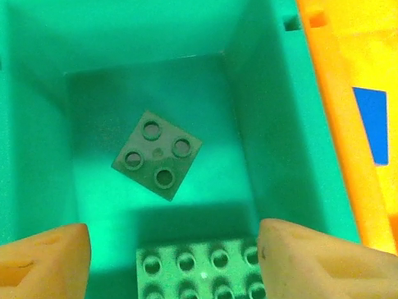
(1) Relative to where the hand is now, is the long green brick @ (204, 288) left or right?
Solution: right
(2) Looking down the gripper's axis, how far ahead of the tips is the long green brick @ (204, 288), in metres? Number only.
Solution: 0.031
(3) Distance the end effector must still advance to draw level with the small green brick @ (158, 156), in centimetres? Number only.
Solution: 5.5
